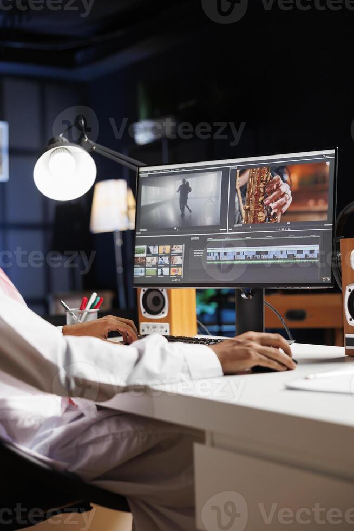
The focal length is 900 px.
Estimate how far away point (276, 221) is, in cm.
231.3
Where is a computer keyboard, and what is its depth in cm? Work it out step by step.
Position in the image: (190, 340)
Endpoints: (139, 336), (227, 338)
Apparent span = sqrt((227 - 139)**2 + (338 - 336)**2) = 88 px
Actual span ~ 22.4 cm
Depth = focal length * actual span / apparent span = 900 * 22.4 / 88 = 229.1 cm
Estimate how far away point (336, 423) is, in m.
1.588
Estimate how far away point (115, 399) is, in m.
1.878
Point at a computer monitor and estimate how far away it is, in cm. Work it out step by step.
Position in the image: (237, 223)
Endpoints: (137, 234), (333, 212)
Apparent span = sqrt((333 - 137)**2 + (234 - 212)**2) = 197 px
Actual span ~ 52.2 cm
Depth = focal length * actual span / apparent span = 900 * 52.2 / 197 = 238.5 cm
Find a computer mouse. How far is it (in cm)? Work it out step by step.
Position in the image: (267, 368)
Endpoints: (251, 371), (297, 362)
Apparent span = sqrt((297 - 251)**2 + (371 - 362)**2) = 47 px
Actual span ~ 10.1 cm
Depth = focal length * actual span / apparent span = 900 * 10.1 / 47 = 193.4 cm
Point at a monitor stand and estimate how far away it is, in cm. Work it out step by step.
Position in the image: (249, 310)
Endpoints: (248, 330), (250, 290)
Apparent span = sqrt((250 - 248)**2 + (330 - 290)**2) = 40 px
Actual span ~ 10.8 cm
Depth = focal length * actual span / apparent span = 900 * 10.8 / 40 = 243.0 cm
